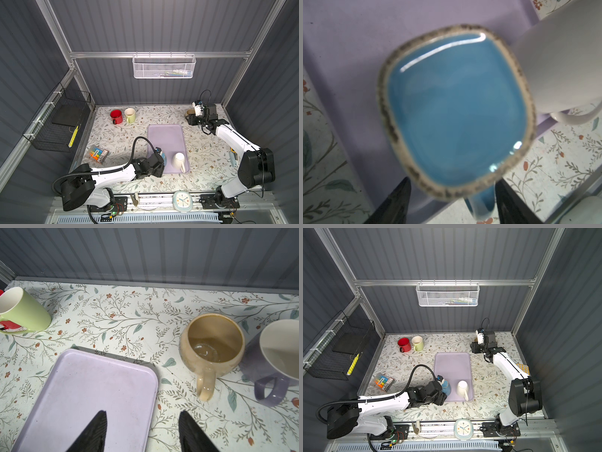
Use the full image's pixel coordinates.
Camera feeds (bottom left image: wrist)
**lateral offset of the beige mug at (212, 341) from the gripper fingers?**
Right: 14.6 cm.

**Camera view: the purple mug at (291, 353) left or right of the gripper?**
Right.

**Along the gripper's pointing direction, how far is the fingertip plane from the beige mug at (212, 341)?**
Around 18.0 cm.

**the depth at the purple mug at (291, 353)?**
Around 22.8 cm.

